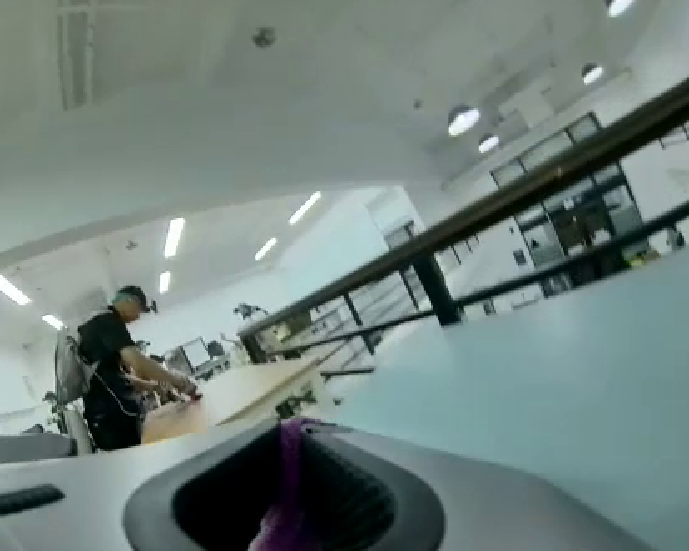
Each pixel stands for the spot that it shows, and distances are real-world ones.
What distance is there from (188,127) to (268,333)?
2.117 m

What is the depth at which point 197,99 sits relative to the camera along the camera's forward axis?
207.2 cm

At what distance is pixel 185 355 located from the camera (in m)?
3.375

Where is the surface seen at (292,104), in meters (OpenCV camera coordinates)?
(-0.602, -2.291, 2.958)

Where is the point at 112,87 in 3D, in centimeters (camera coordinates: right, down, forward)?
(-201.0, -184.2, 140.1)

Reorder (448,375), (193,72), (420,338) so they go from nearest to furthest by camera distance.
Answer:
(448,375) < (420,338) < (193,72)

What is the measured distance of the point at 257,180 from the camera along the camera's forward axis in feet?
7.749

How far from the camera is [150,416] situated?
112.3 centimetres

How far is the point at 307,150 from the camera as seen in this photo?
2.995 metres

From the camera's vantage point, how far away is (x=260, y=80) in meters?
2.482

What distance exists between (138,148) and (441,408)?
255.8cm

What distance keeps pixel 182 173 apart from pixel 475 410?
2.412m

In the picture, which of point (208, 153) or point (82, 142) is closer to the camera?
point (82, 142)

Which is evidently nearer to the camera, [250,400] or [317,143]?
[250,400]

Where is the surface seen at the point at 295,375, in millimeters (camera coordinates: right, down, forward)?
(-194, 416, 978)

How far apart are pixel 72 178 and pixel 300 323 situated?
2402 millimetres

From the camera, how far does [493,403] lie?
32.1 cm

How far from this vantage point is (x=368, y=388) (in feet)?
1.825

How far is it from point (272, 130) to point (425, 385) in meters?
3.074

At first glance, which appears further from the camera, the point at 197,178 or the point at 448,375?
the point at 197,178

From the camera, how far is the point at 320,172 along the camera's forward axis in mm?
3081

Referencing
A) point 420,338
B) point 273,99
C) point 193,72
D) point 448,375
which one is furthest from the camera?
point 273,99

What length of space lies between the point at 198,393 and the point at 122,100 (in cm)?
267.7
